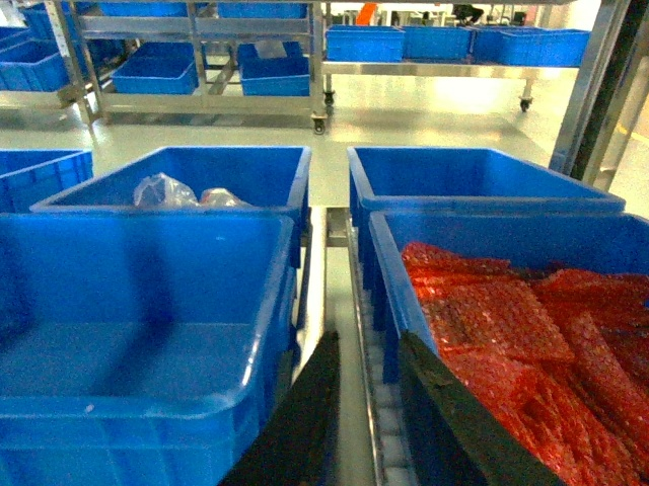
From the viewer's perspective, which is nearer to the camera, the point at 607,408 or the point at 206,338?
the point at 607,408

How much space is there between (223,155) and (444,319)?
0.698 m

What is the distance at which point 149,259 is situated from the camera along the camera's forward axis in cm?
52.9

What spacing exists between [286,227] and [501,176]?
0.597 m

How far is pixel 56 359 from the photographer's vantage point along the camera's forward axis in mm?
509

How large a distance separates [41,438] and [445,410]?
9.51 inches

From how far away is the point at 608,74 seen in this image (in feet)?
2.289

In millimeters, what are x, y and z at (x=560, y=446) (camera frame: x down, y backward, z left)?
(128, -268, -150)

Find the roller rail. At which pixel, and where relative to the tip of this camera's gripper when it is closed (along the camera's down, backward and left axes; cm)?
(380, 394), offset (14.1, -36.9, -4.7)

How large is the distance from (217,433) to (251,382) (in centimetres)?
3.2

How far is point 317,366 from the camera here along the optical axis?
0.279 feet

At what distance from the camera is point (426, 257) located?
0.498 m

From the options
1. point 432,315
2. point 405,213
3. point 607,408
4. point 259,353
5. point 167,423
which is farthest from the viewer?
point 405,213

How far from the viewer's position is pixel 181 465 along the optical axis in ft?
0.768

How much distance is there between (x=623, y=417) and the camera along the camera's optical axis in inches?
13.05

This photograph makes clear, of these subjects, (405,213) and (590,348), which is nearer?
(590,348)

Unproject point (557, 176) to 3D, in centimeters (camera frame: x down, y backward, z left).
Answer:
(-12.7, -68.2, -37.7)

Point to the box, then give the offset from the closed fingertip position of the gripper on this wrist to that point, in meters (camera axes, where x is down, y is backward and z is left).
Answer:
(142, 304), offset (0.048, -0.455, 0.268)

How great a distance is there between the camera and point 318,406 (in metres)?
0.074
